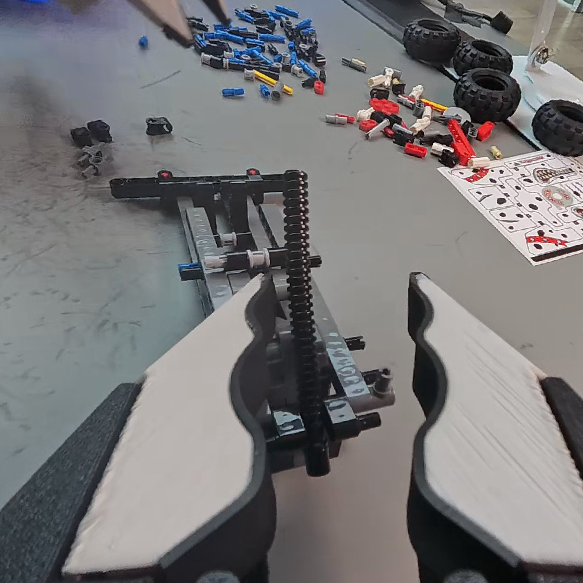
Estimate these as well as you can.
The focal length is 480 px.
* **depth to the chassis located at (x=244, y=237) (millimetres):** 224
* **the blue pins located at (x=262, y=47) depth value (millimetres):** 438
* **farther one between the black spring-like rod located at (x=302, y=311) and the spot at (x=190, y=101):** spot at (x=190, y=101)
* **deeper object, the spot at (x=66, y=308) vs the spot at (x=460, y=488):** spot at (x=66, y=308)
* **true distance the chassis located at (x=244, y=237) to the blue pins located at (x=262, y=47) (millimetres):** 283
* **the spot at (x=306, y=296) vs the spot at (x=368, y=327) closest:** spot at (x=306, y=296)
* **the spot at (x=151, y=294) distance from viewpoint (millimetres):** 233
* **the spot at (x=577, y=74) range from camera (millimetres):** 2553
